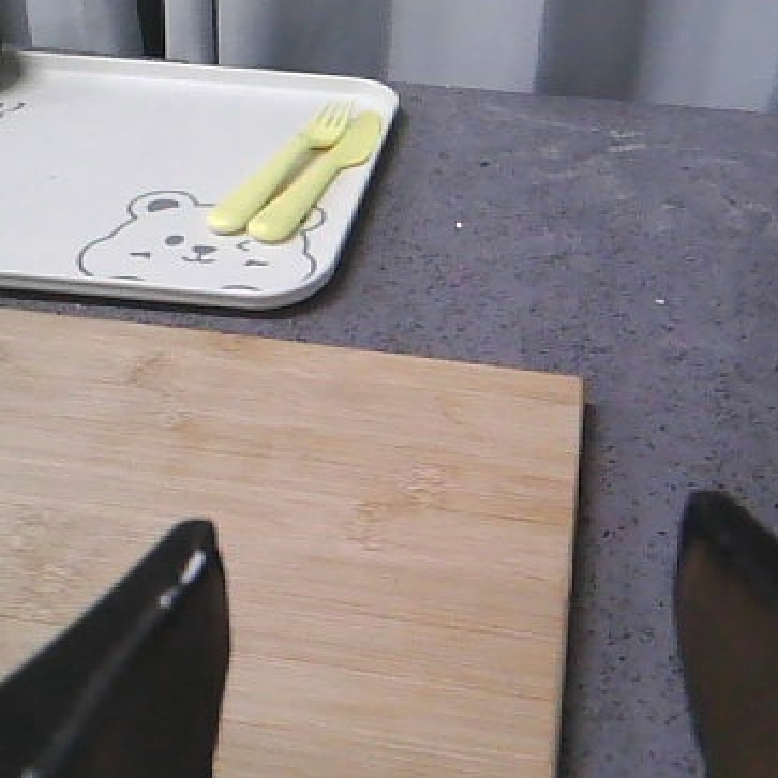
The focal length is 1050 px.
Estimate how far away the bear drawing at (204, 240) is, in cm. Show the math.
Real span ≈ 10.1 cm
Edge pixels: (112, 232), (309, 251)
Apparent span = √((309 - 112)² + (251 - 232)²) = 198 px
Depth = focal length × real span / apparent span = 1050 × 10.1 / 198 = 53.6 cm
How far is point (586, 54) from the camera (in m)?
0.729
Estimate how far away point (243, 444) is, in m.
0.382
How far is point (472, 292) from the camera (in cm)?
50.4
